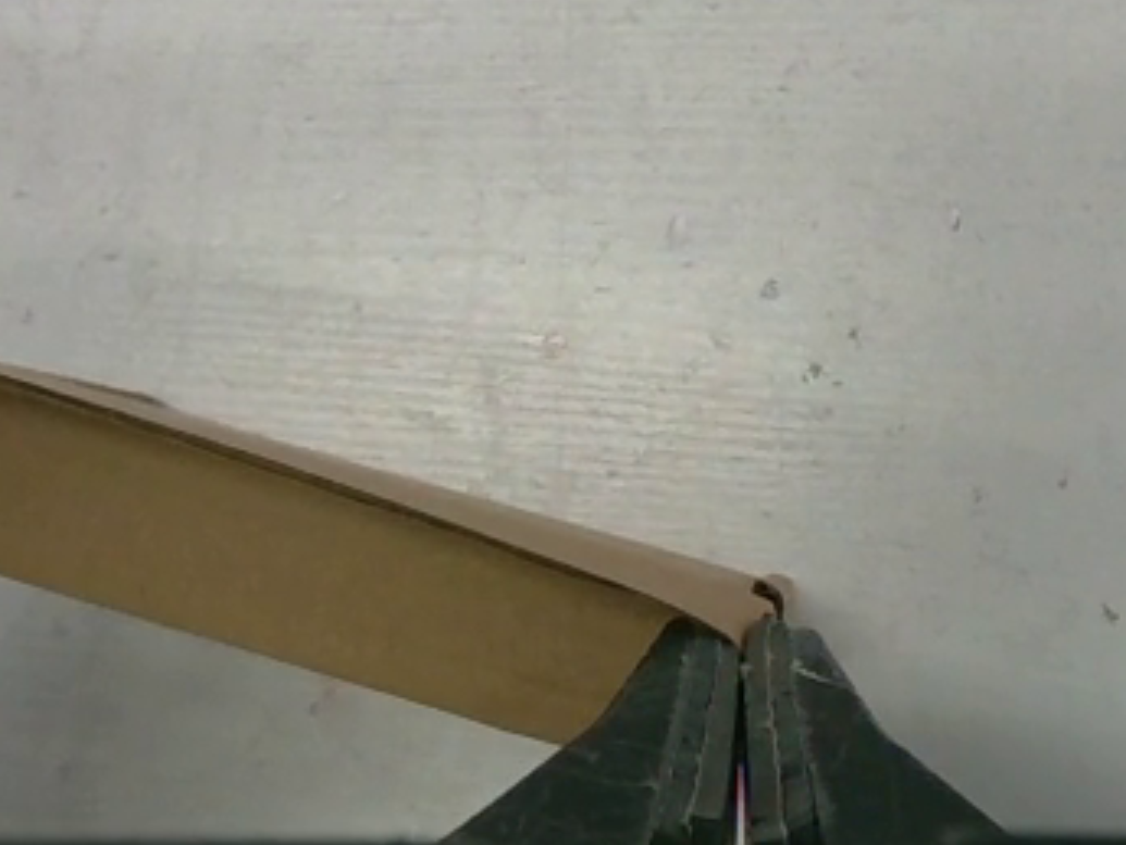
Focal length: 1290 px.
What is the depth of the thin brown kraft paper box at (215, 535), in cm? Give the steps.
Physical size ≈ 2.5 cm
Endpoints: (188, 629), (245, 435)
Size in pixels = √((245 − 188)² + (629 − 435)²) = 202 px
Distance from the camera = focal length × physical size / size in pixels = 1290 × 2.5 / 202 = 16.0 cm
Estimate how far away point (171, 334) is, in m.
0.250
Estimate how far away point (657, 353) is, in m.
0.246
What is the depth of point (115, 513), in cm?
16.0
